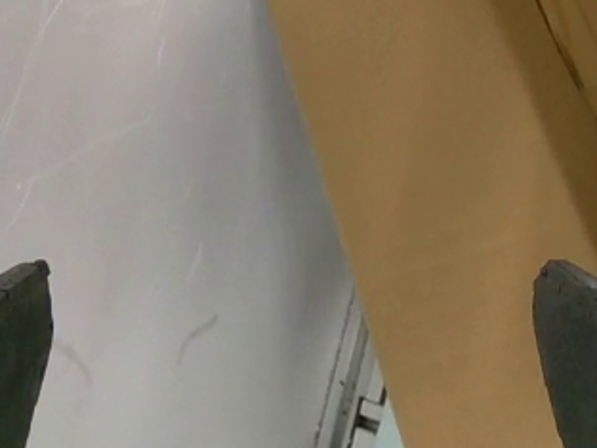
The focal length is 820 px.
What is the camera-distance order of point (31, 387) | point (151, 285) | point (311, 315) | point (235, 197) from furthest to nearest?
point (311, 315) → point (235, 197) → point (151, 285) → point (31, 387)

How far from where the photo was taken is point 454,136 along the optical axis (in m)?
0.35

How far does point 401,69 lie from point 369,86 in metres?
0.02

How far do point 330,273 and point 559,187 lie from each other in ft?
0.76

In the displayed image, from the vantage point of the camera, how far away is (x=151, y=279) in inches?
15.87

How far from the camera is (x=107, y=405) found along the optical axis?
1.302 feet

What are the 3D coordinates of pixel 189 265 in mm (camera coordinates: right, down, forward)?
(-56, 21, 427)

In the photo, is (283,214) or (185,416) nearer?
(185,416)

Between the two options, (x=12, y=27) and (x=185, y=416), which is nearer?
(x=12, y=27)

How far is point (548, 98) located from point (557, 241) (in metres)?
0.08

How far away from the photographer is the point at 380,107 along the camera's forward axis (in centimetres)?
36.3

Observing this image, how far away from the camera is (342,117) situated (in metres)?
0.37

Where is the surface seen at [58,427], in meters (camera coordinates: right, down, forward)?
(-0.107, 0.090, 0.371)

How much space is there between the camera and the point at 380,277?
0.35 m

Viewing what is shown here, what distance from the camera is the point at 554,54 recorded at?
437mm

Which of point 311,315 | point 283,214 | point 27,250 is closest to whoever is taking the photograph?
point 27,250

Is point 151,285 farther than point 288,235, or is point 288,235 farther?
point 288,235

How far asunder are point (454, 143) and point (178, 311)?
0.17 metres

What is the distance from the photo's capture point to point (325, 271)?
0.55 m

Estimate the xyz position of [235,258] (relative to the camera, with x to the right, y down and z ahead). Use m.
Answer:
(-0.035, 0.018, 0.461)

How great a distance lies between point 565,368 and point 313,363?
0.43m

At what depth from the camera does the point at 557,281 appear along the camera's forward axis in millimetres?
135

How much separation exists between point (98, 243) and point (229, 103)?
0.350ft
